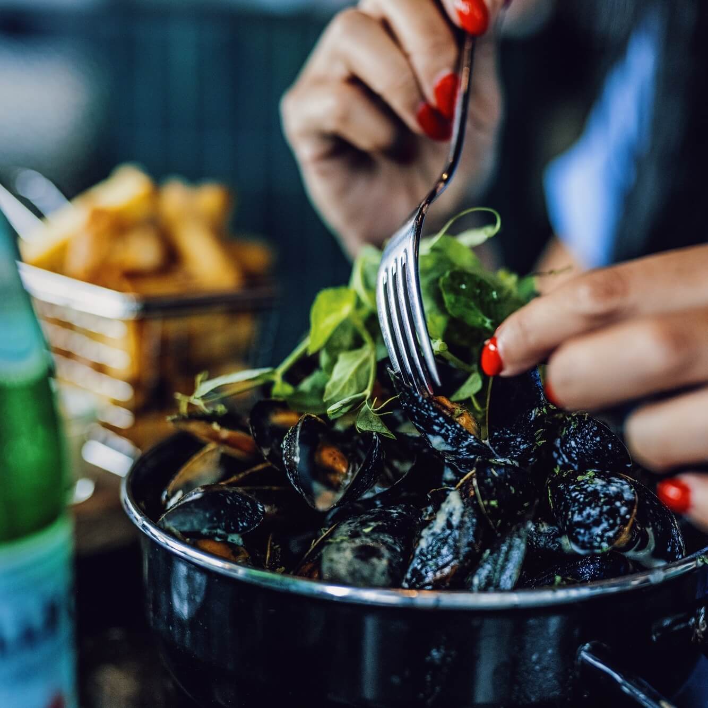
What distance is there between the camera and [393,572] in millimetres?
367

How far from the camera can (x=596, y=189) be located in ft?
5.01

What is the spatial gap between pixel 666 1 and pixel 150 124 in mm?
1684

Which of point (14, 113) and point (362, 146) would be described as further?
point (14, 113)

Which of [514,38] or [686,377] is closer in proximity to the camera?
[686,377]

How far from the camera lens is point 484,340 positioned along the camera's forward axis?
483mm

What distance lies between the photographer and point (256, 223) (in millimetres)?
2555

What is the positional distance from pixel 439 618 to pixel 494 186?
2696 mm

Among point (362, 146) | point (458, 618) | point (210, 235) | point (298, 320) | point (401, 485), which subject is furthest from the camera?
point (298, 320)

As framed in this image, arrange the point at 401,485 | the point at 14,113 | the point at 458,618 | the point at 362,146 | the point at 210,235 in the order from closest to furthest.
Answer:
the point at 458,618 → the point at 401,485 → the point at 362,146 → the point at 210,235 → the point at 14,113

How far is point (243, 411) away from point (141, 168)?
2.09 m

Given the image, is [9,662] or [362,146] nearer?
[9,662]

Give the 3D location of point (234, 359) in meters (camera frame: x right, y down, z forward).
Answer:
(-0.21, 0.01, 1.20)

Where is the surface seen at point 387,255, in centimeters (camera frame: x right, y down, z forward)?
(2, -7, 50)

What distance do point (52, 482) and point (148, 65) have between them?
2.18 meters

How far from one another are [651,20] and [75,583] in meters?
1.34

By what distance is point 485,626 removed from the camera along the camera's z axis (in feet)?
1.06

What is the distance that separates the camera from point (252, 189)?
2504 mm

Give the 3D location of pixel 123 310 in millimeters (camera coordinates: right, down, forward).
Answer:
(-338, -64, 1005)

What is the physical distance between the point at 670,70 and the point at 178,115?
166 cm

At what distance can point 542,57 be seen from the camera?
276 cm

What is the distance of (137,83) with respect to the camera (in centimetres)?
230

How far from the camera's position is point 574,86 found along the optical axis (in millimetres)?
2814
